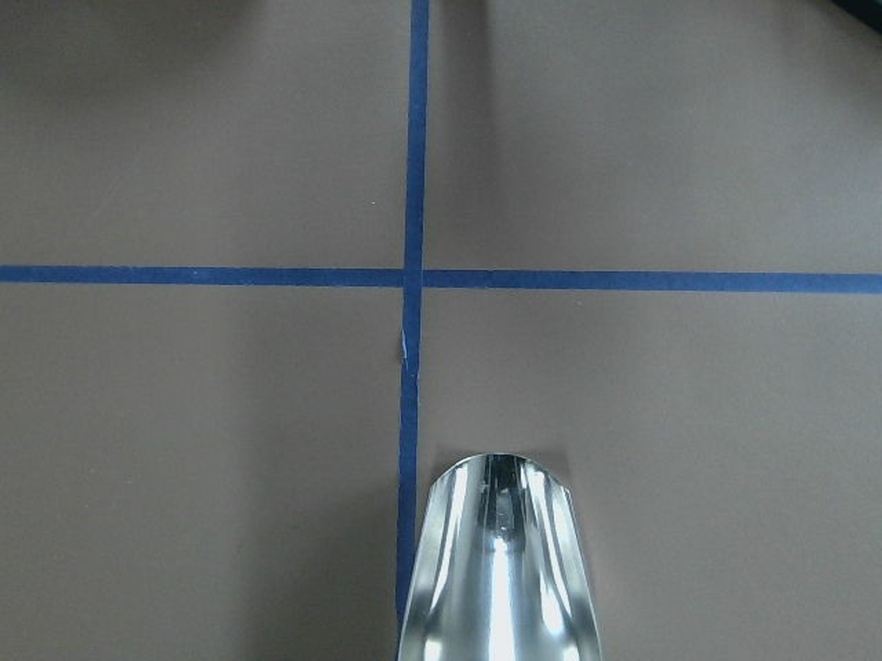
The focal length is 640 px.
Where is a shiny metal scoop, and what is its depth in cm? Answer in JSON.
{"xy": [500, 592], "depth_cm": 32.0}
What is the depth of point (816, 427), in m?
0.333
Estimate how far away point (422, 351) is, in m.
0.351
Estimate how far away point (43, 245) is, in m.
0.371
